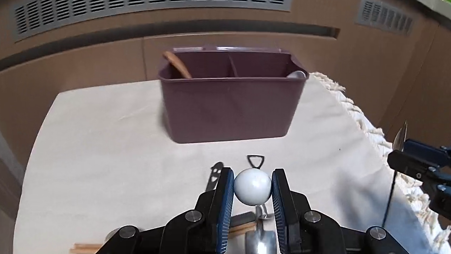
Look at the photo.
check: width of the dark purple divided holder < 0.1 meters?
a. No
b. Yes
a. No
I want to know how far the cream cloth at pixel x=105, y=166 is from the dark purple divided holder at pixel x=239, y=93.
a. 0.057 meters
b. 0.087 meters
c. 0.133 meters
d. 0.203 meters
d. 0.203 meters
